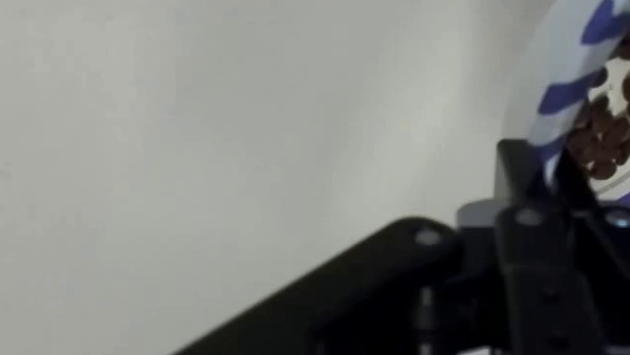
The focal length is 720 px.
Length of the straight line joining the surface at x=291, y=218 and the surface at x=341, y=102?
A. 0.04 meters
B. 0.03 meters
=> A
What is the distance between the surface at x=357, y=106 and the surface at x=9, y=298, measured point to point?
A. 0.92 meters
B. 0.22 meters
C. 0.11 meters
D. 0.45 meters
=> C
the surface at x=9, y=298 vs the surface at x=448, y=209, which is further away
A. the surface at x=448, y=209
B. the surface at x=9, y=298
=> A
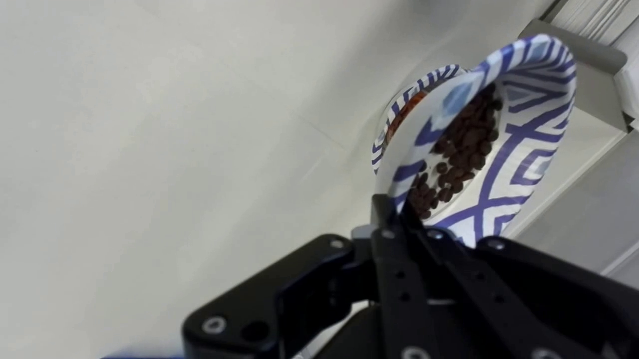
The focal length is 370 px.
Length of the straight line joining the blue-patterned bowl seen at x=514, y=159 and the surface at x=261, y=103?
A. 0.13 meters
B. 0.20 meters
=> B
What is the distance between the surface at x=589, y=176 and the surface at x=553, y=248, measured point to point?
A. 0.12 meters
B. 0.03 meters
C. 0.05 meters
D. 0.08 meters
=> A
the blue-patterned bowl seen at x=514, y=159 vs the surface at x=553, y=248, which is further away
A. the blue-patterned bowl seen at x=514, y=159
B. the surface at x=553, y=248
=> B
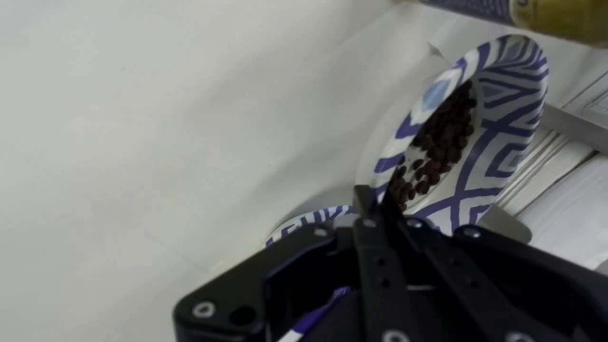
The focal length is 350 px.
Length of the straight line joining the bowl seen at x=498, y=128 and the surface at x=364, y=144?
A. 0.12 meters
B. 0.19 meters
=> A
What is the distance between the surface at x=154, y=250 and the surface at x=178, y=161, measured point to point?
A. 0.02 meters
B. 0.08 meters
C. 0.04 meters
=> B
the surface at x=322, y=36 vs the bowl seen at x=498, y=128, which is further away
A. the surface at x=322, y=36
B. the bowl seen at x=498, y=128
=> A
